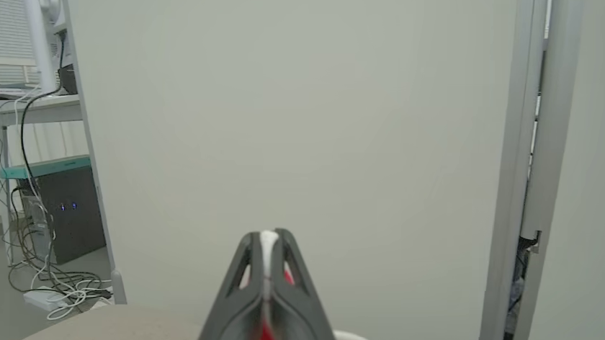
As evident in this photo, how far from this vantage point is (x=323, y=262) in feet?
2.22

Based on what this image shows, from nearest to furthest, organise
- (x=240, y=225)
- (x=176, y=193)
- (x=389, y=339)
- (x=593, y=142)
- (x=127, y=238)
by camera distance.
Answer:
(x=593, y=142)
(x=389, y=339)
(x=240, y=225)
(x=176, y=193)
(x=127, y=238)

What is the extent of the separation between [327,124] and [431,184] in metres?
0.19

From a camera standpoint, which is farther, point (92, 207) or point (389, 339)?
point (92, 207)

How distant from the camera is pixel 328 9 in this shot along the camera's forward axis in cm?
60.3

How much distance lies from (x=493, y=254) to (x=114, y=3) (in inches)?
36.22

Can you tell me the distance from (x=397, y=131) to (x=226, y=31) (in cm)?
37.1

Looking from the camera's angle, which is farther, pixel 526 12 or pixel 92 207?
pixel 92 207

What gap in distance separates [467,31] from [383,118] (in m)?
0.16

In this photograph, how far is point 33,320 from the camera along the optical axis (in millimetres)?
1149

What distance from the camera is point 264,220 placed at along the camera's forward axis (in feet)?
2.37

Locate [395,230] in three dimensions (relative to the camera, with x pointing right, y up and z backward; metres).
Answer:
(0.153, -0.103, -0.608)

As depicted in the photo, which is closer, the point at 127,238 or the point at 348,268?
the point at 348,268

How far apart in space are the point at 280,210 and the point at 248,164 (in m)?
0.12

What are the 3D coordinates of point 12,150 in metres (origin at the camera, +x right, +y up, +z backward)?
(-1.620, 0.117, -1.829)

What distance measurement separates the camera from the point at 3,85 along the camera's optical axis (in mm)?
2190

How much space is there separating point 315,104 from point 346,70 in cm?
7.3

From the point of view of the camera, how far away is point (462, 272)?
1.873 ft

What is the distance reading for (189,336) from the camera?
485 mm

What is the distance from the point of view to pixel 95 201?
71.37 inches

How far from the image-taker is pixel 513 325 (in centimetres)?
55.7

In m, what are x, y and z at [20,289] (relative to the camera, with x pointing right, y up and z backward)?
(-1.249, -0.521, -1.388)

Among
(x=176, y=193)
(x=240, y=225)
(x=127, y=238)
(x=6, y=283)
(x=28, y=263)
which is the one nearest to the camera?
(x=240, y=225)
